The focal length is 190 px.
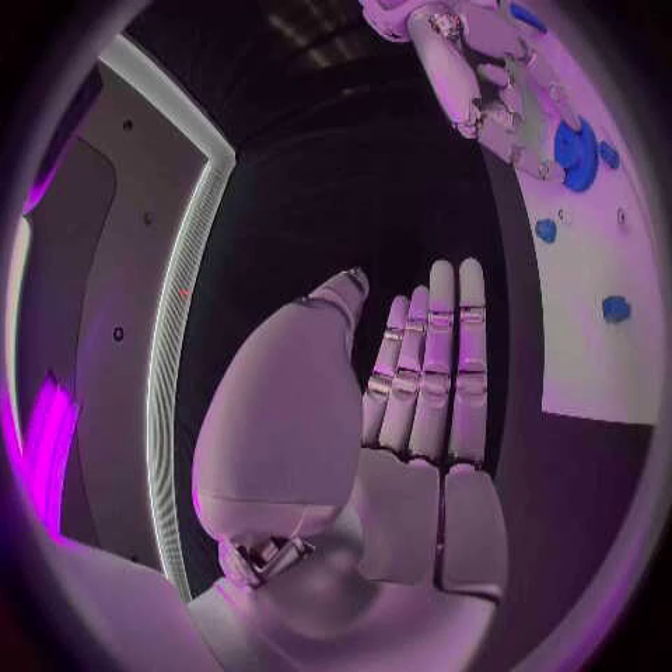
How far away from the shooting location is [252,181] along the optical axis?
907mm

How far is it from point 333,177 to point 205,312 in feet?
2.49

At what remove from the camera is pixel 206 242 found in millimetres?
954

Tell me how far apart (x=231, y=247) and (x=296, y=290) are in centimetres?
50.5

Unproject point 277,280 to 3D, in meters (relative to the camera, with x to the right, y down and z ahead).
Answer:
(-0.215, -0.156, 0.638)

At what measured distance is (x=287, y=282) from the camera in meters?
0.62

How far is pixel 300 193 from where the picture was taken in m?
0.70

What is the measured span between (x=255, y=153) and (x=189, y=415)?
4.471 ft

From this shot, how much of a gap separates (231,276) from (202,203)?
27.15 inches

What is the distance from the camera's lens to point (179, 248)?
84.6cm

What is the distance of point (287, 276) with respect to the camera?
62.2 cm

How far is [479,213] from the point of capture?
31.7 cm

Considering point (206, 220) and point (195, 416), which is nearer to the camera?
point (195, 416)

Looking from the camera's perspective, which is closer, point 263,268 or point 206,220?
point 263,268

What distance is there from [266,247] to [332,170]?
37.0cm

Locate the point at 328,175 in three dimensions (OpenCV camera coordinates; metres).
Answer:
(-0.043, -0.519, 0.664)

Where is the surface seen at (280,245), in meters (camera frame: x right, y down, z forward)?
(-0.222, -0.276, 0.673)

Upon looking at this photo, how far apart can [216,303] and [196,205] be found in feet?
2.33

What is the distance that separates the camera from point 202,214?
949 mm

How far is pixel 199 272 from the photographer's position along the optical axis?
0.90 meters
